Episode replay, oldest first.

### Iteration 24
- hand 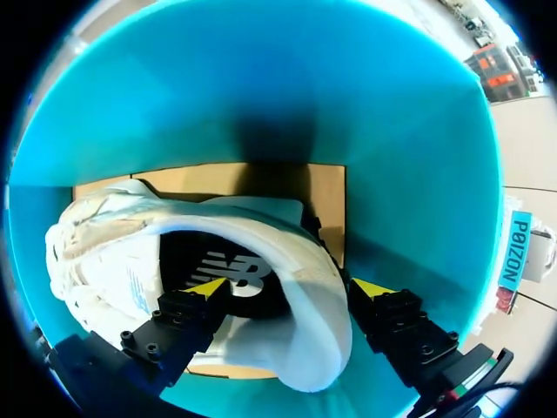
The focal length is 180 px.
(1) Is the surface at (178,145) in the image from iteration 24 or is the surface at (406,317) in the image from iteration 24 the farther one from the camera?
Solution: surface at (178,145) in the image from iteration 24
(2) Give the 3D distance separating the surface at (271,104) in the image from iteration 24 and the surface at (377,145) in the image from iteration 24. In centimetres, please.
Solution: 7.5

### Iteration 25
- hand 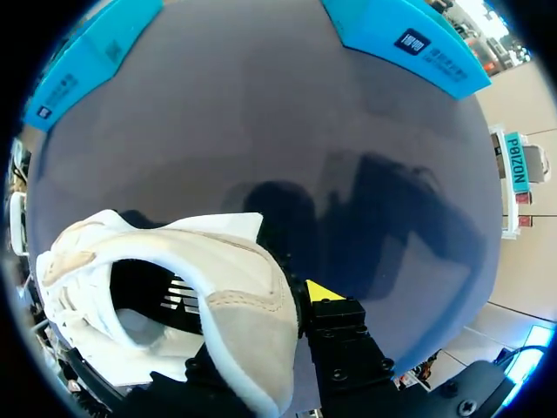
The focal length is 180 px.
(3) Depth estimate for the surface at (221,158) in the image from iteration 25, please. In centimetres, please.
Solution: 17.2
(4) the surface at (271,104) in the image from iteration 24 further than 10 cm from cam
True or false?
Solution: false

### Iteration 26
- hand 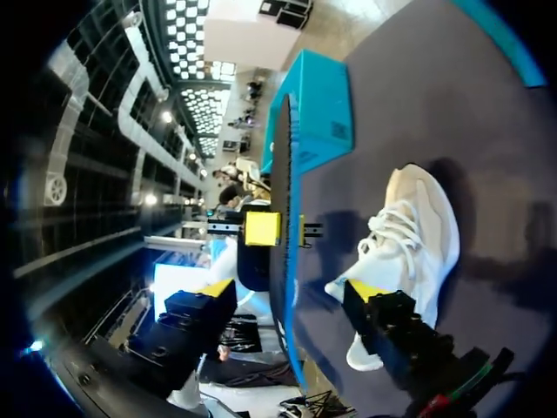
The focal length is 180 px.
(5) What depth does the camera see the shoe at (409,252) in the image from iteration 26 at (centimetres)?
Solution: 15.7
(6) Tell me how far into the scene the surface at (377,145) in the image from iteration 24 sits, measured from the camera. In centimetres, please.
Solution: 10.4
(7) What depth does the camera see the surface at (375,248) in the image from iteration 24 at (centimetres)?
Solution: 11.9
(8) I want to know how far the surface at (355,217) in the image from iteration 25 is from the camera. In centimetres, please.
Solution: 19.6
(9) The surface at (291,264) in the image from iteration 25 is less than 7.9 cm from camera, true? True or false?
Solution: false
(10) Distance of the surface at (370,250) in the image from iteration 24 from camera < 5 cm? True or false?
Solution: false
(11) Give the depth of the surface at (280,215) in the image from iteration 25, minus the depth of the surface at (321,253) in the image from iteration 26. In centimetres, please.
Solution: -32.4
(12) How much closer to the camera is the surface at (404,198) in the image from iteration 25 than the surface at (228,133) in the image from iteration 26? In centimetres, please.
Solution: 638.3
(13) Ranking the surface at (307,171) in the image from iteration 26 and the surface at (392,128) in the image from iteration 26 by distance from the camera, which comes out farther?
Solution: surface at (307,171) in the image from iteration 26
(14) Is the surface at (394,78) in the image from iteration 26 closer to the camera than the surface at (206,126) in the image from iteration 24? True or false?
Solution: false
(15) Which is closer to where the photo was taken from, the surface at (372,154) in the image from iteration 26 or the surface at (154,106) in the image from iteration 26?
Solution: surface at (372,154) in the image from iteration 26
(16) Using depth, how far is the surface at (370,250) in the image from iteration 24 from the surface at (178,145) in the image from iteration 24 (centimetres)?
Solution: 15.2
